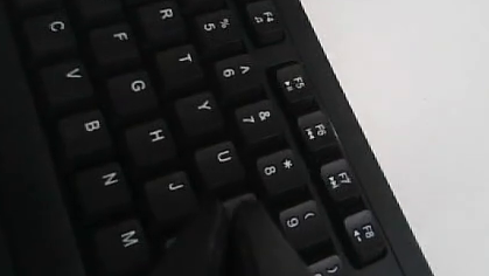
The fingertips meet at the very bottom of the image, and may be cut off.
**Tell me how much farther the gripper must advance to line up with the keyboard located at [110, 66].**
8.9 centimeters.

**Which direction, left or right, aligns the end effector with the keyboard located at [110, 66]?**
Left.

